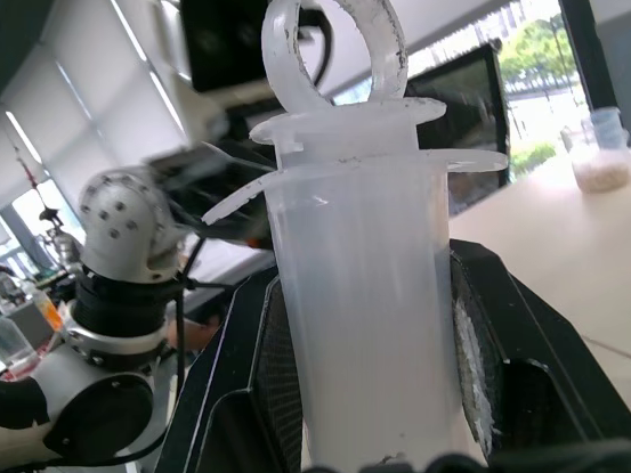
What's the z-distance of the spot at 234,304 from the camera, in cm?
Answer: 7.9 cm.
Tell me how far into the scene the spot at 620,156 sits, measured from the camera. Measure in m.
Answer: 0.551 m.
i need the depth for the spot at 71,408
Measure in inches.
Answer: 10.9 in.
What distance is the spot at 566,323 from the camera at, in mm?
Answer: 62 mm.
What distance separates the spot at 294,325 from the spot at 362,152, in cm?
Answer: 3.3 cm.
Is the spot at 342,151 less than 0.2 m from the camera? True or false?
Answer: True.
